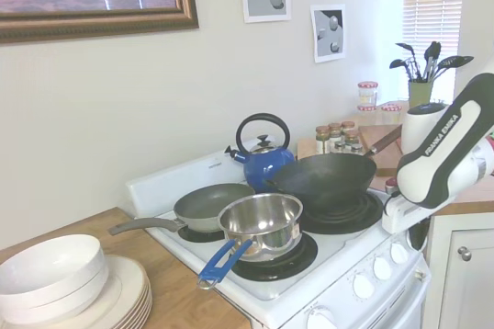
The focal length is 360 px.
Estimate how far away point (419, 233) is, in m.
0.81
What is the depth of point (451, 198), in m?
0.81
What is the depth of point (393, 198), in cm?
72.3
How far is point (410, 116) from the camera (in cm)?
67.2
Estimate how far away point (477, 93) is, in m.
0.47
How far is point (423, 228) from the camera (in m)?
0.81
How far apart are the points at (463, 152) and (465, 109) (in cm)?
6.1
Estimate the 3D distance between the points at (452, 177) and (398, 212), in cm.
18.4
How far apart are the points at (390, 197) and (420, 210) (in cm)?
9.2
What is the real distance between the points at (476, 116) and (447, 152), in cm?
6.9
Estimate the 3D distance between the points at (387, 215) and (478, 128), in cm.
30.6
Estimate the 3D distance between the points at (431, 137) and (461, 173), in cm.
9.1
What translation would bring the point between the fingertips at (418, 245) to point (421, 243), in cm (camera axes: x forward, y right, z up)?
-1.3, 0.4, 0.7
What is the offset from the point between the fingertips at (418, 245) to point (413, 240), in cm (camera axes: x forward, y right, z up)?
-1.2, -1.5, 1.5
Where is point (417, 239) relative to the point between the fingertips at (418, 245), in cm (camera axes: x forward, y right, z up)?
-3.0, -1.2, 2.1
